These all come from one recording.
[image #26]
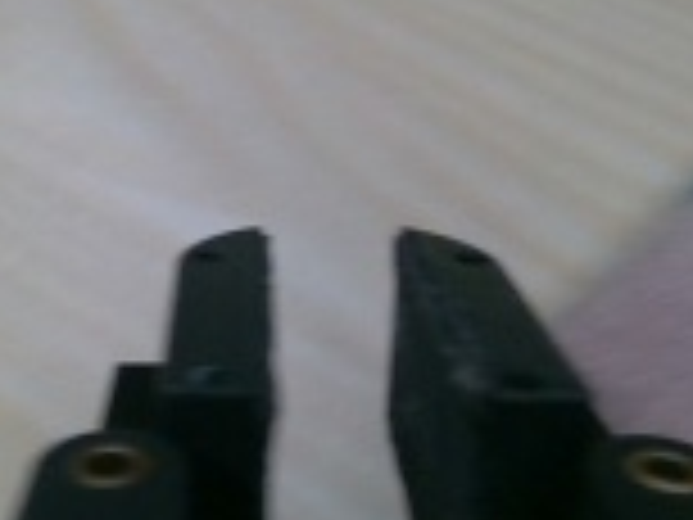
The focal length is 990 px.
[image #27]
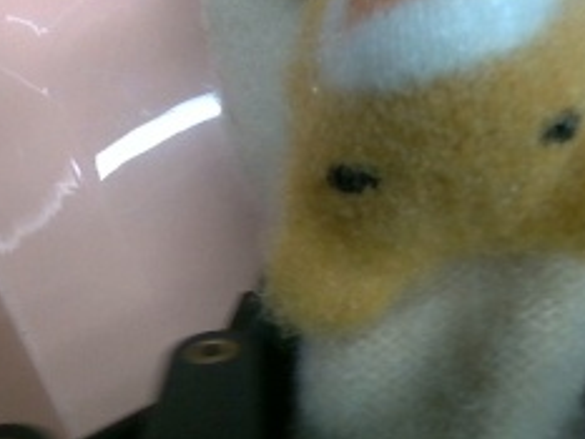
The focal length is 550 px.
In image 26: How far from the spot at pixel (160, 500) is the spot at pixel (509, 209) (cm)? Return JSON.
{"result_cm": 11.3}
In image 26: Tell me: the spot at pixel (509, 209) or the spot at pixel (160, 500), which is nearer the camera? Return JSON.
{"result": "spot at pixel (160, 500)"}
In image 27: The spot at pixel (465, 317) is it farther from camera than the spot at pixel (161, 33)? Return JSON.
{"result": false}
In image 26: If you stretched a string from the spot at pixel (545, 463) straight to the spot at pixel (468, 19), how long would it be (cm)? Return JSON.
{"result_cm": 12.8}
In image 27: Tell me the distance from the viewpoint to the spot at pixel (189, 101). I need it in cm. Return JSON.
{"result_cm": 13.4}
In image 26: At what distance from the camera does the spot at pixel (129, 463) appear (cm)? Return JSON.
{"result_cm": 7.0}
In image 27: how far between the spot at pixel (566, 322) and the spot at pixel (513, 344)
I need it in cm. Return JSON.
{"result_cm": 0.8}
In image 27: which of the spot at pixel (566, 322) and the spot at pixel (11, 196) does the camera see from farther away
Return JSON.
{"result": "spot at pixel (11, 196)"}
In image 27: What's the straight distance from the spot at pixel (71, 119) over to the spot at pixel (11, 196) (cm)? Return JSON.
{"result_cm": 2.3}
